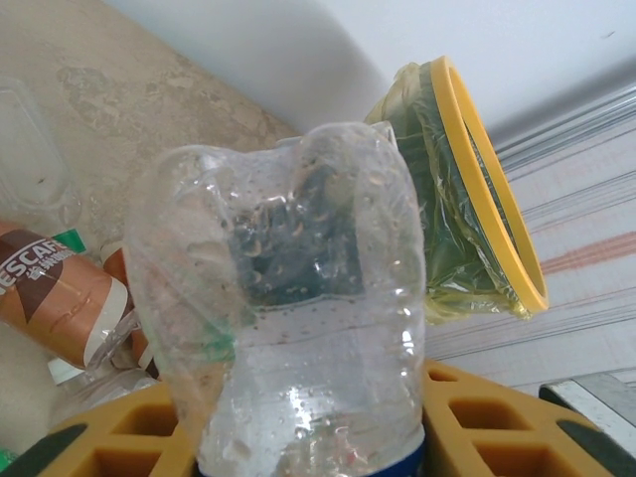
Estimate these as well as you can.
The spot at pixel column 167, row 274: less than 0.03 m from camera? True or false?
false

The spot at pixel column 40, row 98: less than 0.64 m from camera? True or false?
true

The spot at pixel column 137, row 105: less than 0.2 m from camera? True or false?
false

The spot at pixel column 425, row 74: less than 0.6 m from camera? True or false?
true

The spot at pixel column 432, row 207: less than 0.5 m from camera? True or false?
true

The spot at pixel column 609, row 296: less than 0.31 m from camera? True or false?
false

